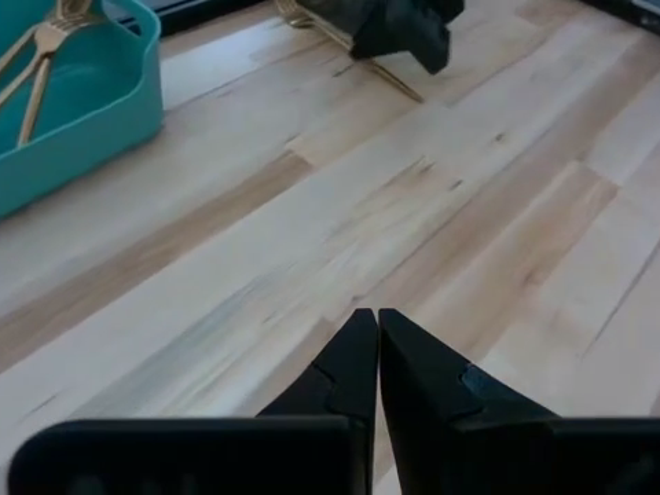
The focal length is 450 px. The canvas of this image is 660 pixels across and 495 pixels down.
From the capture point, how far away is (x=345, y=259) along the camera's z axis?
298mm

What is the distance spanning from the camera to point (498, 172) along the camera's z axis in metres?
0.36

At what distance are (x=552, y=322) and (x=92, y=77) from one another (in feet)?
1.33

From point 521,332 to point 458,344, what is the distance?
0.04 meters

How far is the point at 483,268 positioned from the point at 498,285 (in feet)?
0.05

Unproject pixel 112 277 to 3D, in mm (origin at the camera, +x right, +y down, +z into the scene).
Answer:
(-134, 18, 275)

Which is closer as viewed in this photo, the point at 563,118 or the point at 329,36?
the point at 563,118

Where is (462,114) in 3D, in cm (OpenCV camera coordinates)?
(12.0, -11.9, 40.0)

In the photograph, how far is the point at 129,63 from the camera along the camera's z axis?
1.182 feet

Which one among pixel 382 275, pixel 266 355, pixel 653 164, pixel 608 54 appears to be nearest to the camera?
pixel 266 355

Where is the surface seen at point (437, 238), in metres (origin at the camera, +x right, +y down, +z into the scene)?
(0.076, -0.006, 0.314)

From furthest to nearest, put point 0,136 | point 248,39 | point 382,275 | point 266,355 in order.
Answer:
point 248,39 > point 0,136 > point 382,275 > point 266,355

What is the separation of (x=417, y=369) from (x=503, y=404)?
0.62 inches

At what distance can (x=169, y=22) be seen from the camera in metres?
0.43

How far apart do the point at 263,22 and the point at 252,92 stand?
0.12 metres

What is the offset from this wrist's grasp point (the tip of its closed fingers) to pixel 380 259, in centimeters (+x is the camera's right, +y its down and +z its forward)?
(2.2, -1.2, 19.1)

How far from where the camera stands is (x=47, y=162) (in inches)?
11.22

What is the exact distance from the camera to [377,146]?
366 mm

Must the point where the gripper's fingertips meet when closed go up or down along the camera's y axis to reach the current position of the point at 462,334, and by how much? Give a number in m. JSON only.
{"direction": "down", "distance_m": 0.033}

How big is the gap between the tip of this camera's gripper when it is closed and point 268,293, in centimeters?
17.5

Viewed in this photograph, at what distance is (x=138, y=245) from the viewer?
0.952ft

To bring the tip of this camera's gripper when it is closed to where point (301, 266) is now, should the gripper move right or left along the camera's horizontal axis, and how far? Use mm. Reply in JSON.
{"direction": "left", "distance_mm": 30}

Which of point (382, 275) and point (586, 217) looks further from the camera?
point (586, 217)

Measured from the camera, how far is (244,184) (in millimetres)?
329

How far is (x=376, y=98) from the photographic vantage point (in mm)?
405

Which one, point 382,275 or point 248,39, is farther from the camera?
point 248,39

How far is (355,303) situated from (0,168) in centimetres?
22.5
